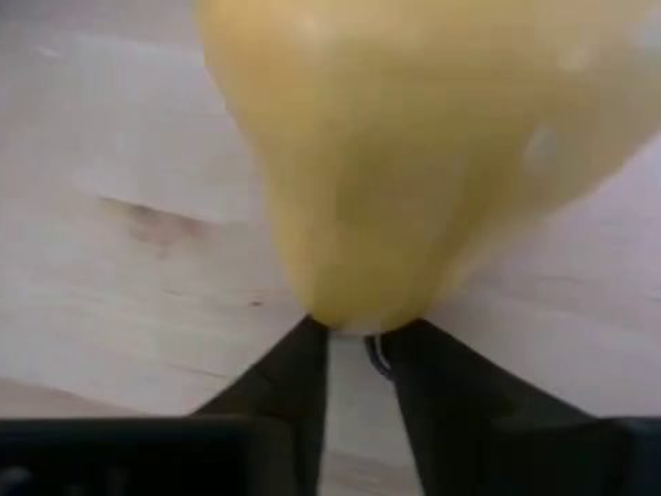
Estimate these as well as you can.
Input: How far is the spot at <280, 252> from where the picture was taken?
Output: 11.1 centimetres
Input: Is the spot at <105, 183> less than 29 centimetres from the camera? Yes or no?
Output: yes
Input: Estimate the true distance between the spot at <123, 345> and the spot at <280, 252>.
Output: 5.2 centimetres
Input: How far back from the lens is the spot at <131, 70>?
Output: 12.2 centimetres
Input: Which has the larger distance to the camera, the spot at <482, 393> or the spot at <176, 347>?
Output: the spot at <176, 347>
Input: What's the range from the camera to the spot at <123, 345>?
Output: 12.1 centimetres
Input: Guess how far the spot at <175, 22> is from the lens.
Output: 11.9 centimetres
Input: Determine the distance from the spot at <175, 22> to the spot at <176, 347>.
Output: 8.8 centimetres
